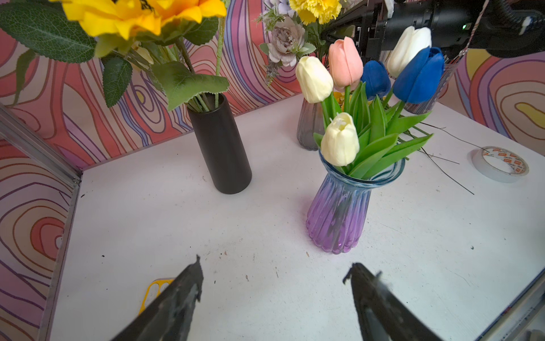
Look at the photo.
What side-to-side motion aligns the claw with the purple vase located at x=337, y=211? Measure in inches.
3.8 in to the right
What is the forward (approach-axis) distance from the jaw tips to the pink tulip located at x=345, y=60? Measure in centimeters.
15.9 cm
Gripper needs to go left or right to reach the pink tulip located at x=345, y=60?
Right
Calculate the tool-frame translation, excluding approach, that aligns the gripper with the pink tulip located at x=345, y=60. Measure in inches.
2.9 in to the right; 3.6 in up
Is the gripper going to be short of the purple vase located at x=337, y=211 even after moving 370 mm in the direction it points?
No
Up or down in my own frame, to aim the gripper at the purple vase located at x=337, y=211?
Down
